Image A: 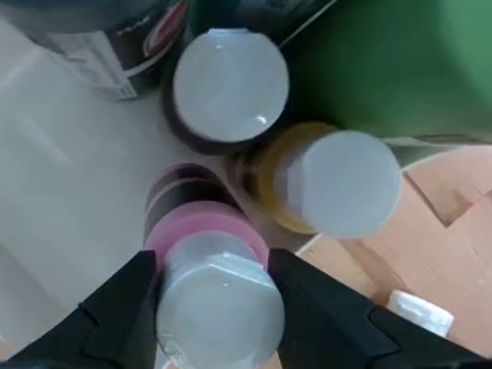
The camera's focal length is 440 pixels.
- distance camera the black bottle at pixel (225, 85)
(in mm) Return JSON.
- {"result_mm": 104}
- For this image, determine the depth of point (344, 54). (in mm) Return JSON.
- {"result_mm": 114}
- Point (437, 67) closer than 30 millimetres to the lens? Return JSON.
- {"result": false}
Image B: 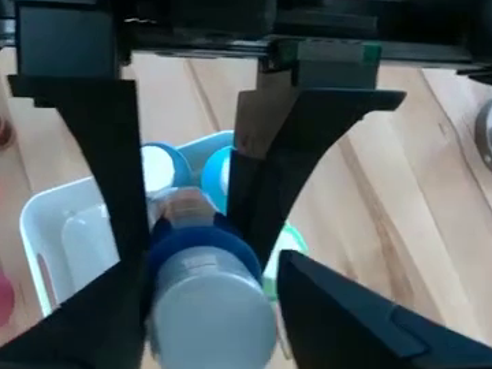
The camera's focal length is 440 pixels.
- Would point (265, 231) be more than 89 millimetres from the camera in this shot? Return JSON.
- {"result": true}
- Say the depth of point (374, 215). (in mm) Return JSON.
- {"result_mm": 438}
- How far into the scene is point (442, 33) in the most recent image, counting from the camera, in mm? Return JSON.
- {"result_mm": 123}
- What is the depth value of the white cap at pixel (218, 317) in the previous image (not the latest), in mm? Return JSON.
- {"result_mm": 87}
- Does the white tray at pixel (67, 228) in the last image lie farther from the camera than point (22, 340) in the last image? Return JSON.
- {"result": true}
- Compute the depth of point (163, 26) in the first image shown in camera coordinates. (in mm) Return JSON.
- {"result_mm": 95}
